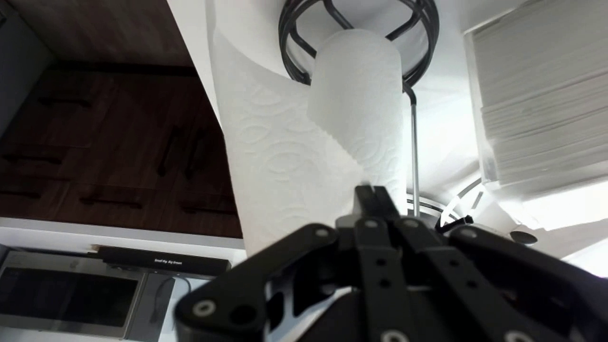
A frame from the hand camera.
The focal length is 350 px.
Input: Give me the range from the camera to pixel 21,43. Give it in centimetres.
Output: 152.6 centimetres
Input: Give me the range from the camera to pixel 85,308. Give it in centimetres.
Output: 141.8 centimetres
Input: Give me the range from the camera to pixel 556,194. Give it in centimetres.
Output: 24.6 centimetres
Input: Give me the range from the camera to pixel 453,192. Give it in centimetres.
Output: 65.1 centimetres
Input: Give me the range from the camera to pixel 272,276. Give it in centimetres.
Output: 9.7 centimetres
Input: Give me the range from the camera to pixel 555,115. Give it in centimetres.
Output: 26.4 centimetres
